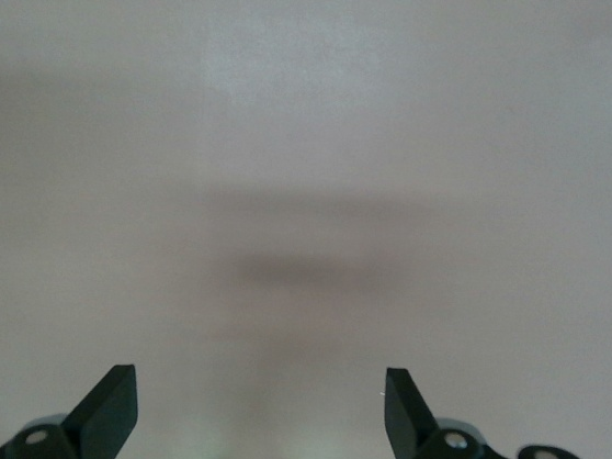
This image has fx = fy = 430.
At what distance from the camera does point 123,356 appear? Reply in plain English.
Answer: In this image, the depth of point 123,356 is roughly 59.2 centimeters.
Say how far point 310,422 is from point 112,228. Reply in plain English.
Answer: A string stretched from point 310,422 to point 112,228 would measure 39.1 centimeters.
Tell me how far into the scene point 465,180 sits, measured from the camera. Reply in plain English.
Answer: The camera sees point 465,180 at a depth of 53.8 centimeters.
Report the point-to-point distance between point 296,398 and point 491,170. Reply in plain English.
Answer: The estimated distance from point 491,170 to point 296,398 is 40.7 centimeters.
What's the camera depth reading for point 112,228? Reply in plain English.
Answer: In camera coordinates, point 112,228 has a depth of 54.6 centimeters.
In this picture, how far from the camera is point 99,226? Reply in plain English.
Answer: Relative to the camera, point 99,226 sits at a depth of 54.5 centimeters.
From the camera, how far is point 296,398? Reply in plain English.
Answer: From the lens, point 296,398 is about 61.2 centimeters away.
which is nearer, point 310,422 or point 491,170
Reply in plain English.
Answer: Between point 310,422 and point 491,170, the one more in the foreground is point 491,170.
